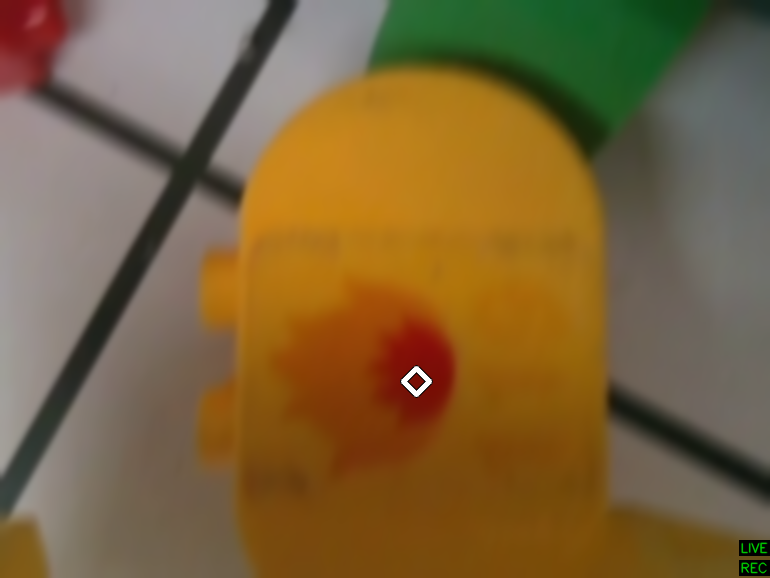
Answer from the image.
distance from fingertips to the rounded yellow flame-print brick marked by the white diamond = 0.030 meters
